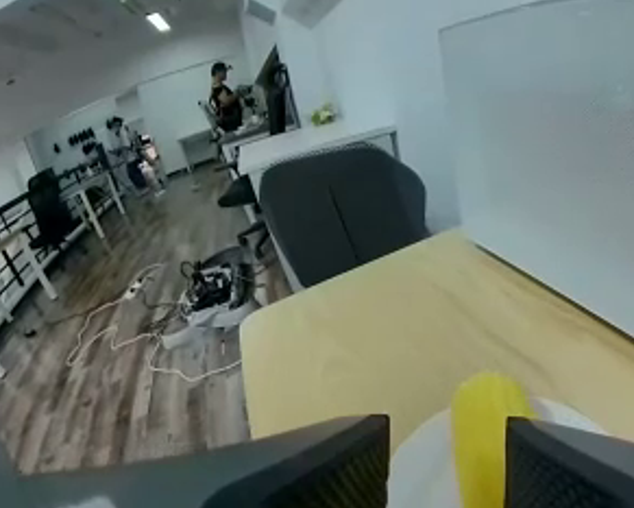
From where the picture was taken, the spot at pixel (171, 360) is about 173.5 centimeters away.
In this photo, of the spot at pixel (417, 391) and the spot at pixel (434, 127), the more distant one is the spot at pixel (434, 127).
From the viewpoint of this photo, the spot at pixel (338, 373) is 28.8 centimeters away.
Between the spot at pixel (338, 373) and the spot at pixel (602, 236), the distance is 24.8 centimeters.
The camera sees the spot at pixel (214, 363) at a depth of 160.5 centimeters.
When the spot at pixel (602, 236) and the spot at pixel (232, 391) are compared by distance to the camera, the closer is the spot at pixel (602, 236).
